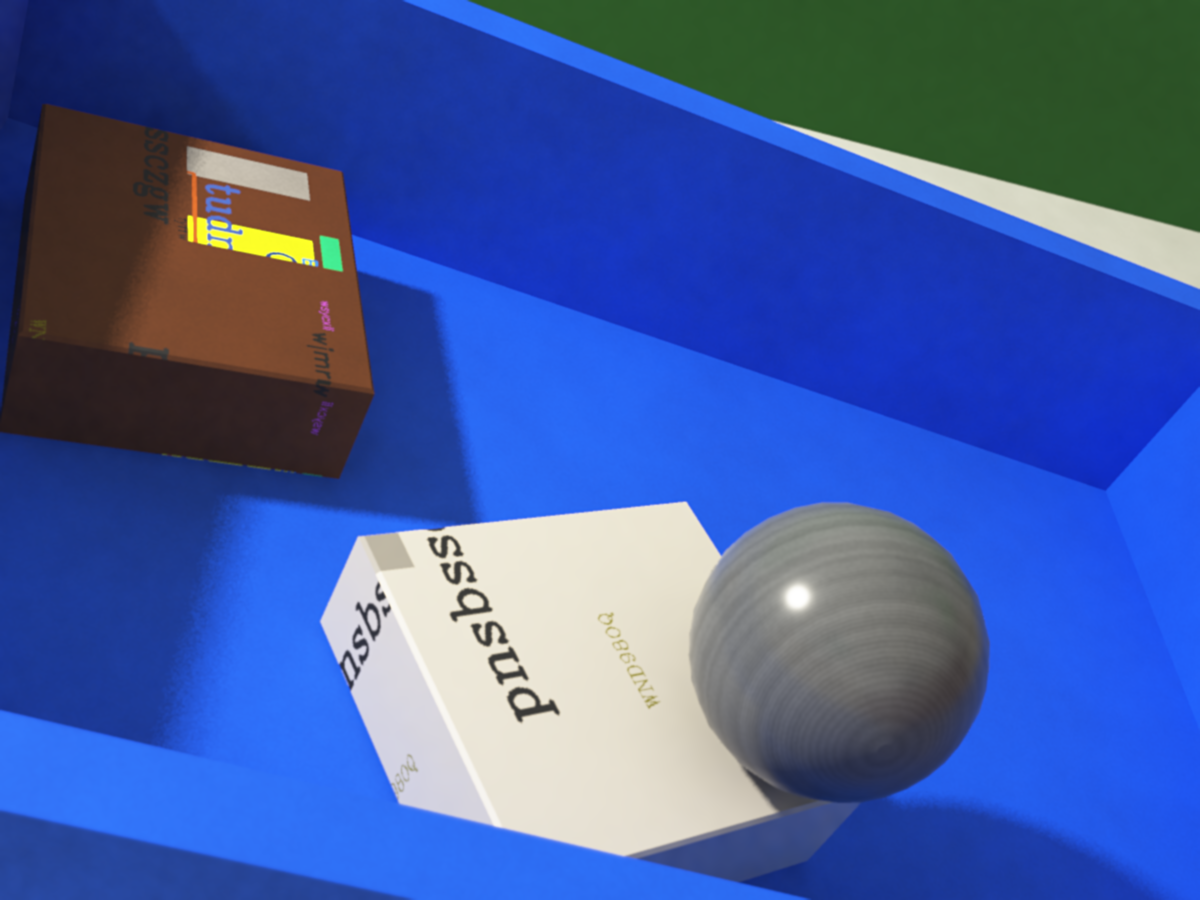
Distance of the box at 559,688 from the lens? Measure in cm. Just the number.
28.1

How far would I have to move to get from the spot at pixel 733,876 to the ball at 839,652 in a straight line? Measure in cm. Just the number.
7.2

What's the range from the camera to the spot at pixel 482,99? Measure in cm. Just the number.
38.3

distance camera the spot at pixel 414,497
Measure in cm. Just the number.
34.5

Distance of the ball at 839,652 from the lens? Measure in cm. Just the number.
25.0

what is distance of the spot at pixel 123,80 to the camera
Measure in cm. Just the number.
37.8

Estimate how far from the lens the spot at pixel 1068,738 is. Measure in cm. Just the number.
38.0

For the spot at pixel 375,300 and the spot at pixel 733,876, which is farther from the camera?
spot at pixel 375,300

